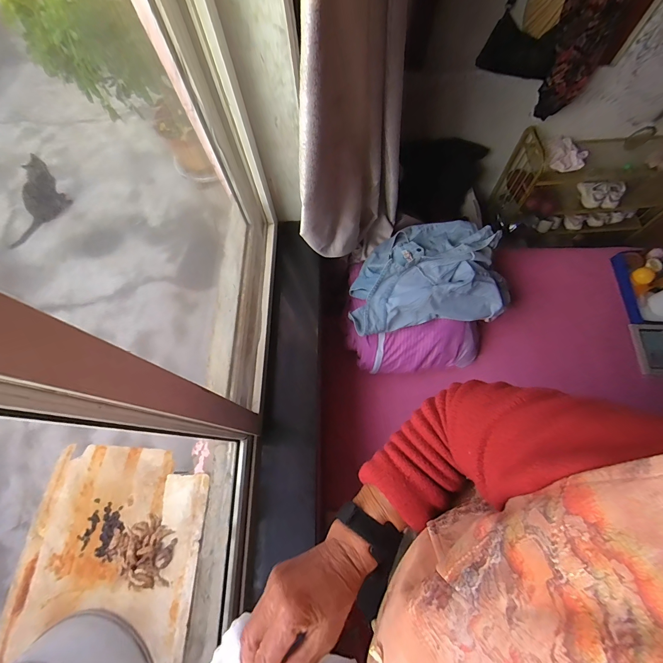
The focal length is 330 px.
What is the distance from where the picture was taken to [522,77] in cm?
117.1

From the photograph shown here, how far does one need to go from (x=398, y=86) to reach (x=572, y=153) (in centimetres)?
117.8

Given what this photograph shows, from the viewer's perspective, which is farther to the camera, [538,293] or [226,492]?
[538,293]

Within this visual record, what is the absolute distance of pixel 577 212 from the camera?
1.732 meters

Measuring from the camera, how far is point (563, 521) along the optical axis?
160 mm

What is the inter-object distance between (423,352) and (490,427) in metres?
0.877

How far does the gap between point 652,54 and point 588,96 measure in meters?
0.214

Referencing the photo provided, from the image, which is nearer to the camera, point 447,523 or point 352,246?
point 447,523

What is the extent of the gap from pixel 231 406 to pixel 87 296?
1823mm

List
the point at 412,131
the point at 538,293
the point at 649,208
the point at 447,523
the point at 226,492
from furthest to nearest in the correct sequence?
the point at 649,208
the point at 412,131
the point at 538,293
the point at 226,492
the point at 447,523

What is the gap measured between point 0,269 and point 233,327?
2188 millimetres

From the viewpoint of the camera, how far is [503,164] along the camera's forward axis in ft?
5.337

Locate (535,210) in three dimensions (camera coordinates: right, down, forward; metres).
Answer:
(1.021, -0.606, 1.631)

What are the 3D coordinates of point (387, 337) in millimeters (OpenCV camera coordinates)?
(194, 19, 1126)

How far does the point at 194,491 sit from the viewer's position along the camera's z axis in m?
0.883

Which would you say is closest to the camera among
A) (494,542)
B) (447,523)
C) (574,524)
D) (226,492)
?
(574,524)

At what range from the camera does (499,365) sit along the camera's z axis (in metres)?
1.277

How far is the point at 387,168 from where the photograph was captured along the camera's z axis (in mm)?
1002

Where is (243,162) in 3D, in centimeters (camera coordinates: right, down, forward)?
(-23.9, -45.8, 88.1)

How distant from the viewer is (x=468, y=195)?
156.5 centimetres

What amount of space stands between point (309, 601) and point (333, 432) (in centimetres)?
92.8

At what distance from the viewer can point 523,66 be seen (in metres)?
1.139

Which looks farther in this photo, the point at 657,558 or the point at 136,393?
the point at 136,393
